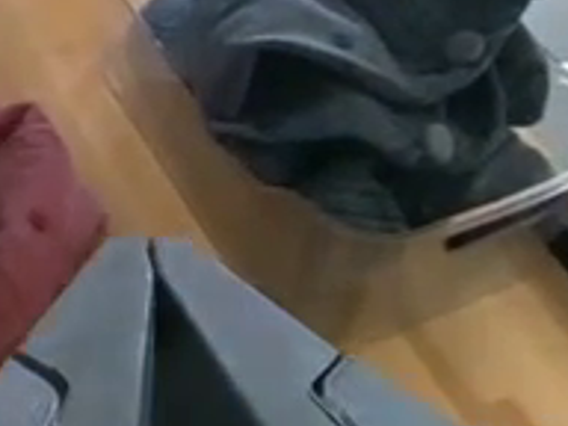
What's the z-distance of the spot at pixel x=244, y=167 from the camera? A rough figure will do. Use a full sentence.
From the lens, the spot at pixel x=244, y=167 is about 40 cm away.

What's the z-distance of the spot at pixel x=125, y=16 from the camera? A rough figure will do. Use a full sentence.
From the lens, the spot at pixel x=125, y=16 is about 58 cm away.

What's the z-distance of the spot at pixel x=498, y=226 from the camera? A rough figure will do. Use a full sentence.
From the lens, the spot at pixel x=498, y=226 is about 41 cm away.

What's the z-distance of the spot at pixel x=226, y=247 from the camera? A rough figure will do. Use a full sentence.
From the lens, the spot at pixel x=226, y=247 is about 47 cm away.

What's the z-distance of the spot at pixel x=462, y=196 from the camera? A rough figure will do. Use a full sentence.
From the lens, the spot at pixel x=462, y=196 is about 42 cm away.

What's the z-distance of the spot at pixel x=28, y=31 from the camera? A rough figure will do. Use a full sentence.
From the lens, the spot at pixel x=28, y=31 is about 55 cm away.

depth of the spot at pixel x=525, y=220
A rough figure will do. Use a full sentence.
In this image, the depth of the spot at pixel x=525, y=220 is roughly 43 cm.

